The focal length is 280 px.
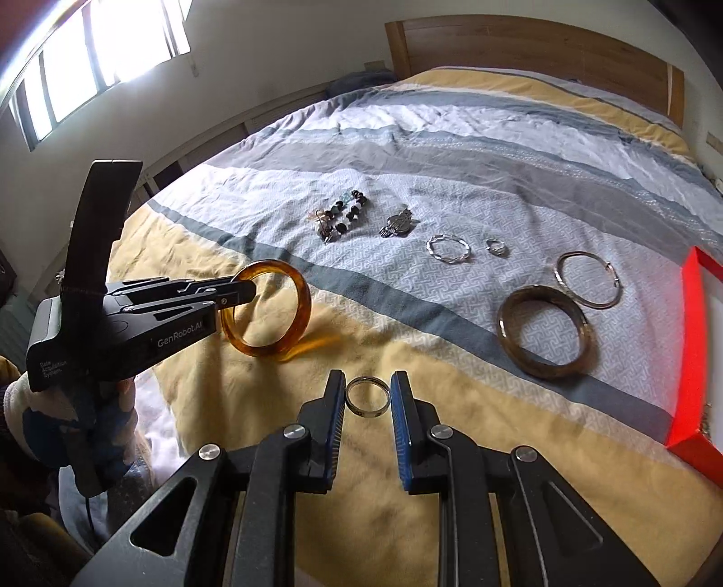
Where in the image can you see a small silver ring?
[367,398]

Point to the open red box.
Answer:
[692,353]

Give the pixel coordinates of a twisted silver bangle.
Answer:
(448, 248)

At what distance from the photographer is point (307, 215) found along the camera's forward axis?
321 mm

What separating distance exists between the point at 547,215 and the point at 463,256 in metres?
0.126

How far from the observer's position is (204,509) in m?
0.040

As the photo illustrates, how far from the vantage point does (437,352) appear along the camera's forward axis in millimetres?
176

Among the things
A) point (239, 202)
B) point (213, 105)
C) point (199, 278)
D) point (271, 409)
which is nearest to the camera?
point (271, 409)

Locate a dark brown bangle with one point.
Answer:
[545, 330]

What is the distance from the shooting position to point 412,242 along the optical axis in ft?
0.813

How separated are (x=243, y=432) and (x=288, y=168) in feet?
1.535

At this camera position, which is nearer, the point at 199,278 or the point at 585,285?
the point at 585,285

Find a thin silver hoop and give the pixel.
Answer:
[586, 279]

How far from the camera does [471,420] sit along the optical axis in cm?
14.3

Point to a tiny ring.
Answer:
[496,248]

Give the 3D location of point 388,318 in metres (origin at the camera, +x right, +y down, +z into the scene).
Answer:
(0.015, 0.008, 0.202)

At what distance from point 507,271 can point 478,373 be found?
0.323 feet

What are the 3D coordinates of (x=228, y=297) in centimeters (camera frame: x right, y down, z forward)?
(-9.9, -0.7, 18.2)

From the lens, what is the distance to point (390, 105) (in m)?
0.783

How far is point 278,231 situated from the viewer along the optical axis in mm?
308

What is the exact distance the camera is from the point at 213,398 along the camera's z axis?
0.178 meters

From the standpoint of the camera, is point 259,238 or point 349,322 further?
point 259,238

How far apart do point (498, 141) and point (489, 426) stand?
1.660ft
